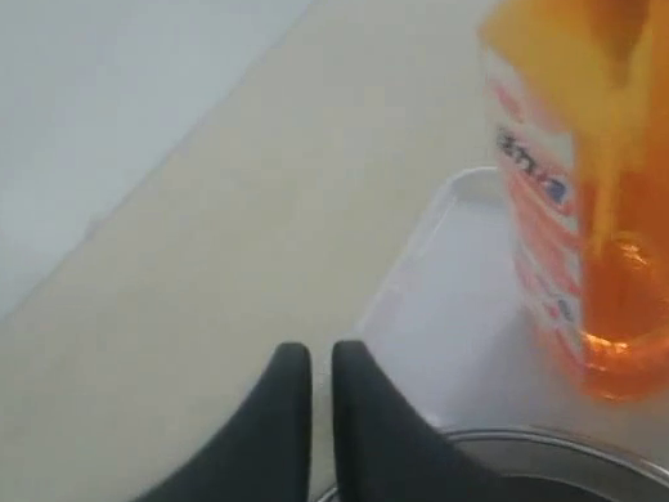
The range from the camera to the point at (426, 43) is 57.3 centimeters.
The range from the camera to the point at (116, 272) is 50.0 centimeters.
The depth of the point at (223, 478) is 7.6 centimeters.
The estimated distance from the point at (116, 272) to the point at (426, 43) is 33.6 centimeters.
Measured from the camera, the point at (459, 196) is 44.5 centimeters away.
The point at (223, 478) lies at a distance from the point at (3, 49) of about 46.6 centimeters.
